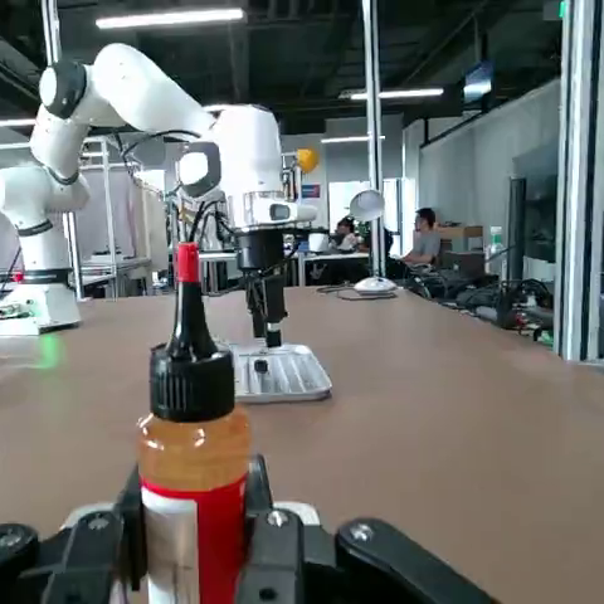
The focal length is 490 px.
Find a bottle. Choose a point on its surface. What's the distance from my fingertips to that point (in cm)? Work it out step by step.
Where the fingertips would meet: at (204, 474), depth ≈ 15.6 cm
Bottle: at (194, 434), depth ≈ 11.5 cm
Forward = object depth - fingertip depth = 11.5 - 15.6 = -4.1 cm
Right of the fingertips ≈ 0.0 cm
Down from the fingertips ≈ -2.4 cm
Distance = sqrt(forward^2 + right^2 + down^2) = sqrt((-4.1)^2 + 0.0^2 + (-2.4)^2) = 4.8 cm
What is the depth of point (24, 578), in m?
0.094
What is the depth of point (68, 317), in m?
1.222
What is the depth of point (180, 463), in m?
0.114
